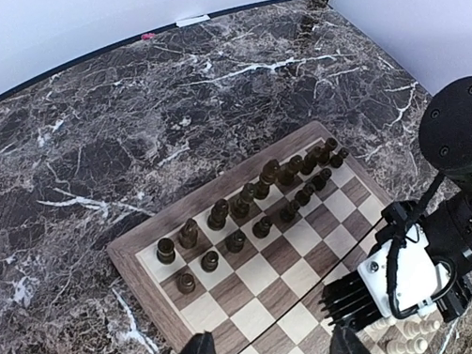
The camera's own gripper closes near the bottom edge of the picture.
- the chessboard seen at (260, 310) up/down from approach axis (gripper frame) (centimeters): 13.0 down
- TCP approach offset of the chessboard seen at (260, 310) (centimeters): 13.3
